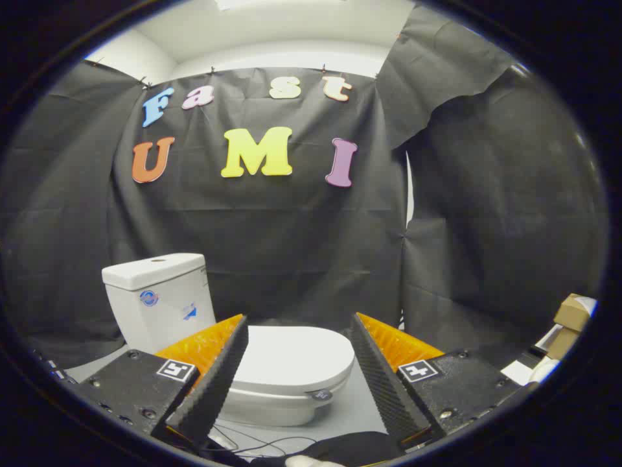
The distance from the camera to the black cloth wall located at (271, 246) is 113.5 centimeters.
In this image, the depth of the spot at pixel (383, 200) is roughly 108.2 centimeters.
The camera sees the spot at pixel (376, 175) at a depth of 108.2 centimeters.
The distance of the black cloth wall located at (271, 246) from the spot at pixel (322, 151) is about 67.1 centimeters.
In camera coordinates, the spot at pixel (347, 233) has a depth of 117.1 centimeters.
